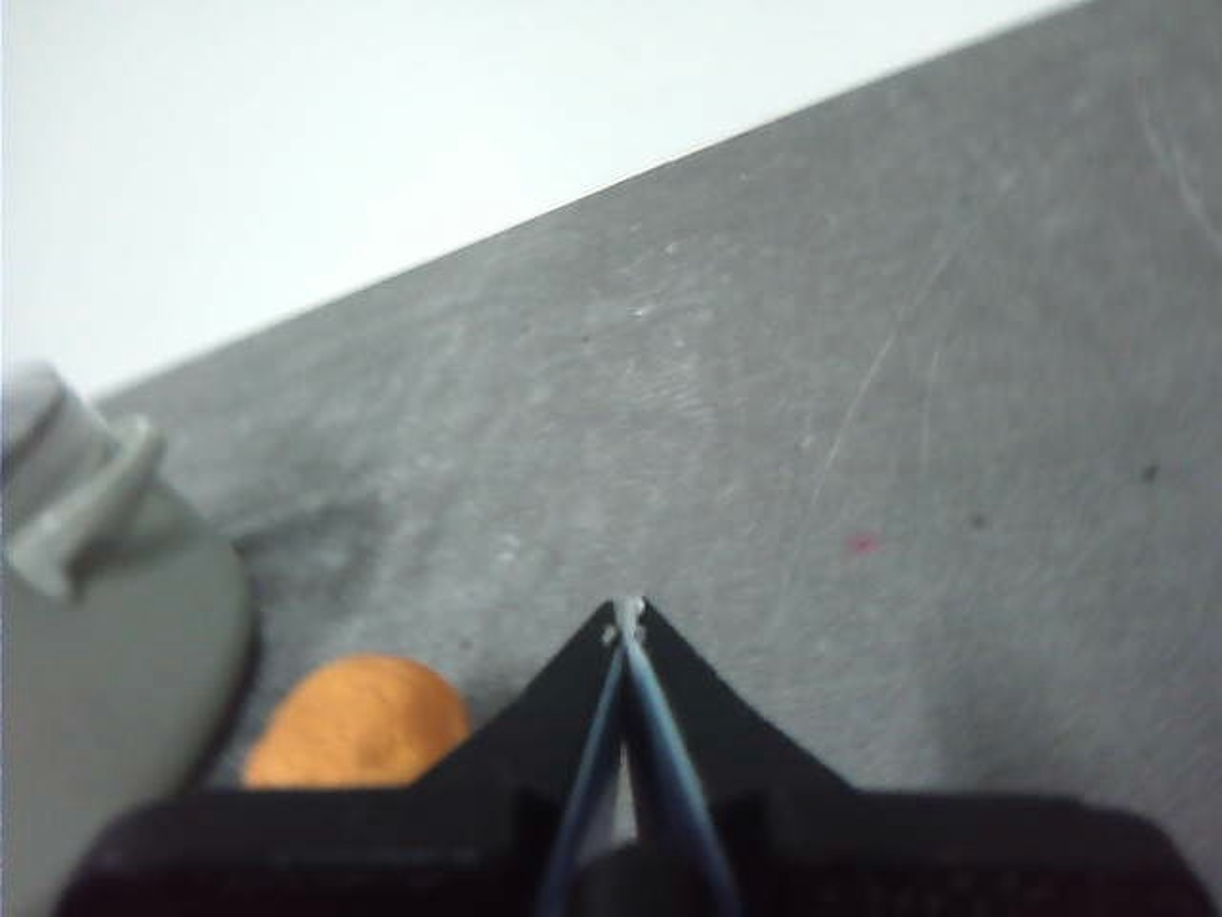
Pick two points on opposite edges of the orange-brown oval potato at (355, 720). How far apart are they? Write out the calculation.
Actual span: about 5.7 cm
Opposite edges: (270, 724), (466, 717)
Span in the image = sqrt((466 - 270)^2 + (724 - 717)^2) = 196 px
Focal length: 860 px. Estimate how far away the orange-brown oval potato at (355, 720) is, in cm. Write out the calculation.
Depth = focal length * actual span / span in the image = 860 * 5.7 / 196 = 25.0 cm
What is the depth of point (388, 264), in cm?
82.2
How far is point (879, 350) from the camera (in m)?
0.382
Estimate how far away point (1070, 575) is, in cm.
25.1
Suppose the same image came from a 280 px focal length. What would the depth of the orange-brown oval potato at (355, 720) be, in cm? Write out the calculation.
Depth = focal length * actual span / span in the image = 280 * 5.7 / 196 = 8.1 cm
